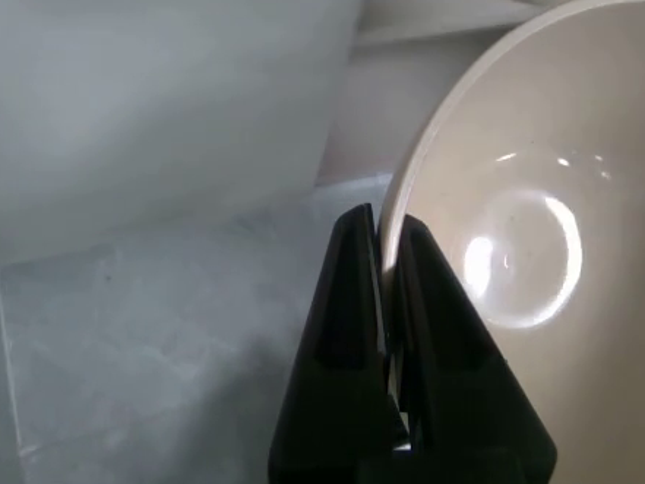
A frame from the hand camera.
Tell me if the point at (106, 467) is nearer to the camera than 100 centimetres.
Yes.
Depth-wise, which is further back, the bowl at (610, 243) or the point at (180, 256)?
The point at (180, 256) is more distant.
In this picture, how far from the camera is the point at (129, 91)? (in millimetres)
Close to 291 millimetres.
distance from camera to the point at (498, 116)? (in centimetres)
About 14.8 centimetres from the camera.
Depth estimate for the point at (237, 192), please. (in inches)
It's roughly 20.6 inches from the lens.
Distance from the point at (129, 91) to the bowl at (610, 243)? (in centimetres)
Roughly 26.7 centimetres in a straight line.
